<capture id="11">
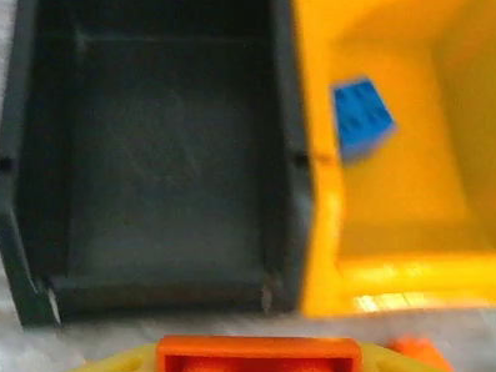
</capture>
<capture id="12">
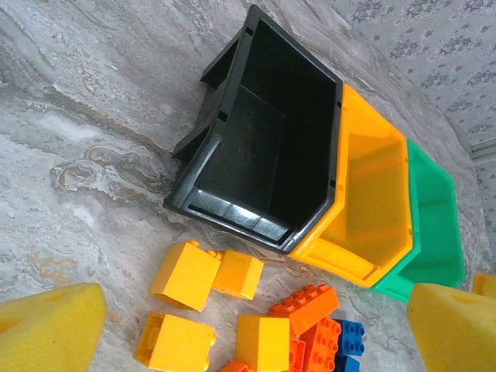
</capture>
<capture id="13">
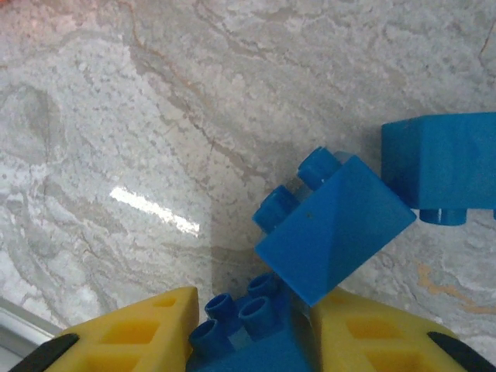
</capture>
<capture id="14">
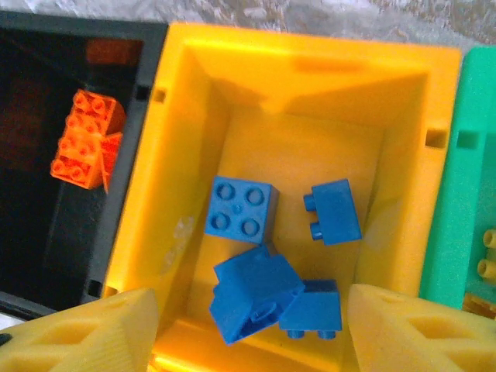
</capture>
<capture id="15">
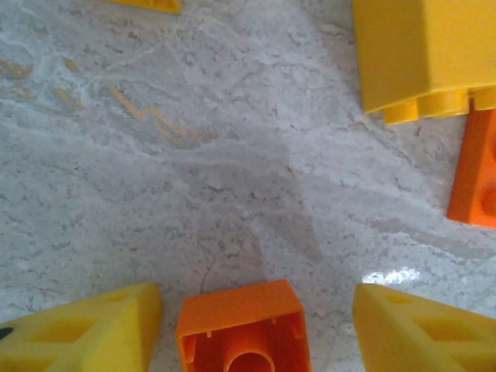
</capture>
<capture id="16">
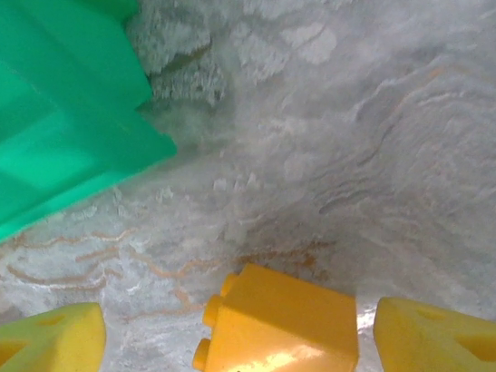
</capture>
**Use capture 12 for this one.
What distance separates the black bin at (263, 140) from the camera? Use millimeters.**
332

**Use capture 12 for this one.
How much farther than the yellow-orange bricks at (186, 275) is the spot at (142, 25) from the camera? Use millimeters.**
70

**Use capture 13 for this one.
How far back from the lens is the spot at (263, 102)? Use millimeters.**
96

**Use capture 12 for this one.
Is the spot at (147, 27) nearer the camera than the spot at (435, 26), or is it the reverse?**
spot at (147, 27)

